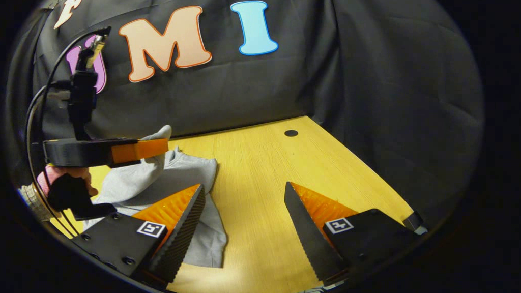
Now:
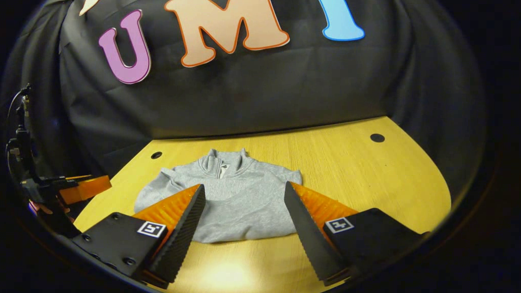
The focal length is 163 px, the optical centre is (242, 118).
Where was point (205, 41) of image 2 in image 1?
[147, 61]
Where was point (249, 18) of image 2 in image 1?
[180, 41]
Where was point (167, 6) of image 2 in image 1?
[120, 31]
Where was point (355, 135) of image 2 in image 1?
[271, 133]
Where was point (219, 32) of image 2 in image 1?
[157, 54]
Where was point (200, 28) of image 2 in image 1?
[144, 51]
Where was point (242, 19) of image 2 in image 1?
[175, 43]
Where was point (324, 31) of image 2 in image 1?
[241, 48]
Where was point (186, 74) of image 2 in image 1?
[133, 86]
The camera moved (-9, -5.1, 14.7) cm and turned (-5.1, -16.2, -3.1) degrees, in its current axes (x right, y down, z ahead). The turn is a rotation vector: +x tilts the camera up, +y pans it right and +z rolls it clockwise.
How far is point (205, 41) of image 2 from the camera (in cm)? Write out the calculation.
Match in image 1: (147, 61)
Lens distortion: too large to triangulate
Depth by eye ≈ 47.8 cm
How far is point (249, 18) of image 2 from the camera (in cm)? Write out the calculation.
Match in image 1: (180, 41)
Lens distortion: too large to triangulate
Depth by eye ≈ 43.9 cm
